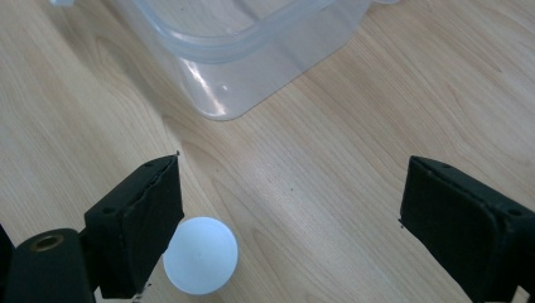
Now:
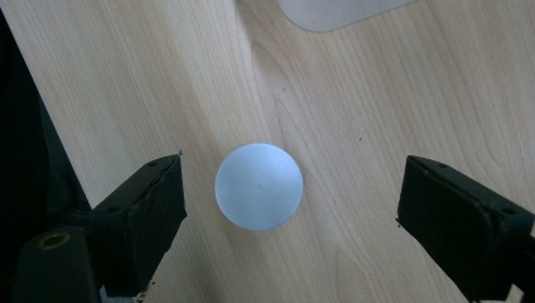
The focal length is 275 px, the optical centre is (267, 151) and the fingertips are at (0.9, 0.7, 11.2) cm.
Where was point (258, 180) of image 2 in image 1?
[199, 249]
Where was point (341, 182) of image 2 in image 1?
[288, 231]
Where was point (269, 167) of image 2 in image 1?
[204, 235]
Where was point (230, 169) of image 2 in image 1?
[177, 240]
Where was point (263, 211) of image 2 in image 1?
[207, 277]
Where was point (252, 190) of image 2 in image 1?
[195, 257]
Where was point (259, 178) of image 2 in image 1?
[199, 247]
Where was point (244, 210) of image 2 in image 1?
[189, 275]
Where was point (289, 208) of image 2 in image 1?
[226, 272]
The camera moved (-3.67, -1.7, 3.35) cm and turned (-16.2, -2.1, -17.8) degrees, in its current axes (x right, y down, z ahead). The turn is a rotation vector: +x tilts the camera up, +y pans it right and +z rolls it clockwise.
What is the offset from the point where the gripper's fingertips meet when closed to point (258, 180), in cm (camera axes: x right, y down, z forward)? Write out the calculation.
Same point in image 1: (199, 249)
Lens distortion: small
With the camera's turn undone = (199, 249) rotated by (16.2, 2.1, 17.8) degrees = (199, 146)
Shift in x = 199 − 258 = -59 px
Pixels from centre = 199 − 267 = -68 px
Depth = (focal length × move right − pixels from centre × move ahead) ÷ shift = (275 × (-3.67) − (-68) × 3.35) ÷ (-59) = (-1009.25 − (-227.8)) ÷ (-59) = -781.45 ÷ (-59) = 13.2 cm
Right of the camera = (x − centre x) × depth ÷ focal length = (258 − 267) × 13.2 ÷ 275 = -0.4 cm
Down from the camera = (y − centre y) × depth ÷ focal length = (180 − 151) × 13.2 ÷ 275 = 1.4 cm
From the fingertips = (right, down, depth) − fingertips = (-0.4, 1.4, 13.2) − (0.9, 0.7, 11.2) = (-1.3, 0.7, 2.0) cm
Is that point where the fingertips would close? no
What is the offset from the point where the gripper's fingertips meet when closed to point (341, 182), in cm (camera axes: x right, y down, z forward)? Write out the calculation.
Same point in image 1: (288, 231)
Lens distortion: small
With the camera's turn undone = (288, 231) rotated by (16.2, 2.1, 17.8) degrees = (284, 156)
Shift in x = 284 − 341 = -57 px
Pixels from centre = 284 − 267 = 17 px
Depth = (focal length × move right − pixels from centre × move ahead) ÷ shift = (275 × (-3.67) − 17 × 3.35) ÷ (-57) = (-1009.25 − 56.95) ÷ (-57) = -1066.2 ÷ (-57) = 18.7 cm
Right of the camera = (x − centre x) × depth ÷ focal length = (341 − 267) × 18.7 ÷ 275 = 5.0 cm
Down from the camera = (y − centre y) × depth ÷ focal length = (182 − 151) × 18.7 ÷ 275 = 2.1 cm
From the fingertips = (right, down, depth) − fingertips = (5.0, 2.1, 18.7) − (0.9, 0.7, 11.2) = (4.1, 1.4, 7.5) cm
Is that point where the fingertips would close? no
